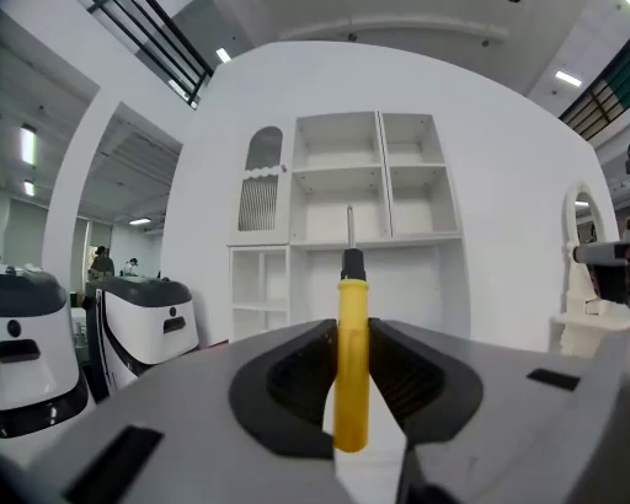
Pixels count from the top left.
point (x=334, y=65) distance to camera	108 centimeters.
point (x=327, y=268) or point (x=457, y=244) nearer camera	Point (x=457, y=244).
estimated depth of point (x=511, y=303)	65 centimeters.
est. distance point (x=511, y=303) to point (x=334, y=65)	210 centimeters.
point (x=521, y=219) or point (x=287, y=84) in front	Point (x=521, y=219).
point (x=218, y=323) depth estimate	116 centimeters.
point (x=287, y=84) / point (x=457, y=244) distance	169 centimeters.
